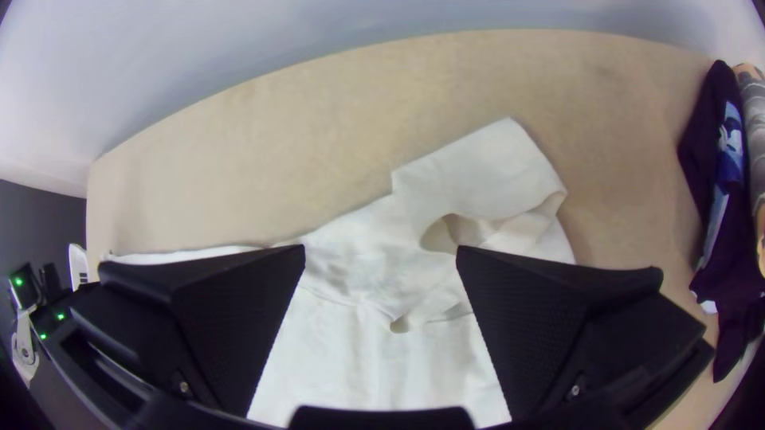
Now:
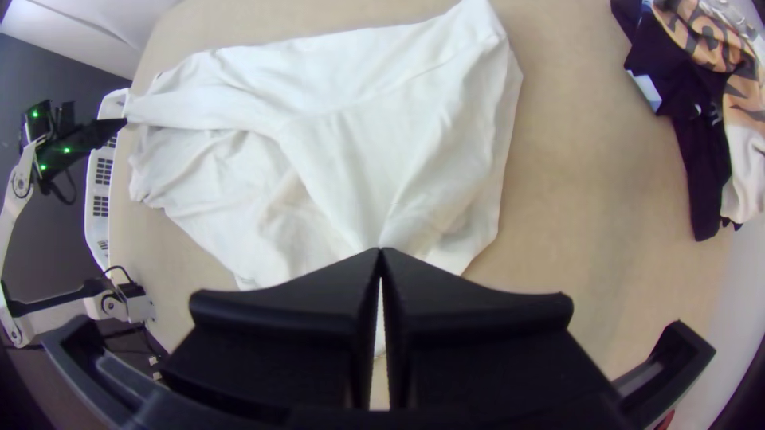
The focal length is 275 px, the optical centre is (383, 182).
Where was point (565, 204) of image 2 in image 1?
out of view
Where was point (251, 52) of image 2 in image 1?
hidden
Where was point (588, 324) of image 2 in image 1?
out of view
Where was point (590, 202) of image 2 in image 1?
out of view
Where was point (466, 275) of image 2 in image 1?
out of view
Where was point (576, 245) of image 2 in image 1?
out of view
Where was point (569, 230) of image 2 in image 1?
out of view
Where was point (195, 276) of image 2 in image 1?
out of view
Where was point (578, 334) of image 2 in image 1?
out of view
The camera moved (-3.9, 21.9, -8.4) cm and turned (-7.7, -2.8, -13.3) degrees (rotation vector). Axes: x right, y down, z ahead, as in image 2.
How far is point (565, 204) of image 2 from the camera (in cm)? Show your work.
Match in image 1: out of view, so can't triangulate
Depth by eye: about 19.8 cm
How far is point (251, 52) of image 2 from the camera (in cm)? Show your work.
Match in image 1: hidden, so can't triangulate
Depth by eye: about 28.7 cm
